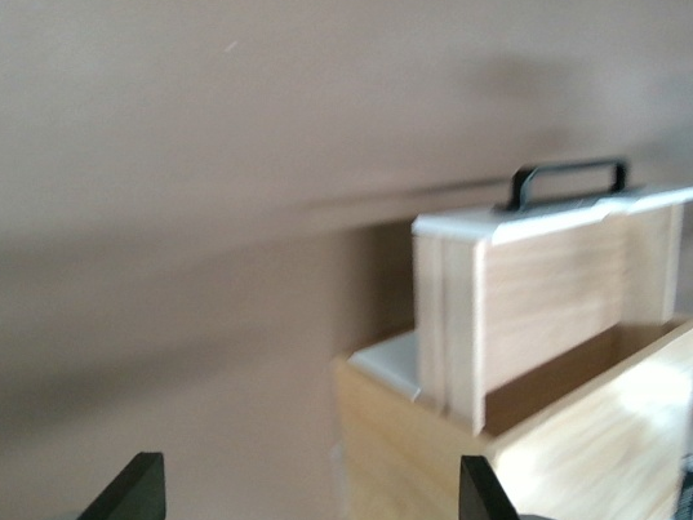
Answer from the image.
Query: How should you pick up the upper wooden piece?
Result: Grip the handle firmly and lift slowly.
Query: closer to camera: the drawer at column 550, row 283 or the spot at column 191, row 324? Reply in plain English.
Result: In this photo, of the drawer at column 550, row 283 and the spot at column 191, row 324, the one closer to the camera is the spot at column 191, row 324.
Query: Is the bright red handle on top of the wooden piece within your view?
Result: The handle in view is black, not red.
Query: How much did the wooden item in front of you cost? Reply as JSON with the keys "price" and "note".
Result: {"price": null, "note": "The price can't be told from the photo."}
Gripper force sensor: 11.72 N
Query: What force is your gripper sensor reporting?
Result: 11.72 N
Query: From the camera's point of view, how much farther is the spot at column 654, row 41 than the spot at column 623, row 489? Give it in m. Reply in plain English.
Result: The depth gap between the spot at column 623, row 489 and the farther spot at column 654, row 41 is 0.249 m.
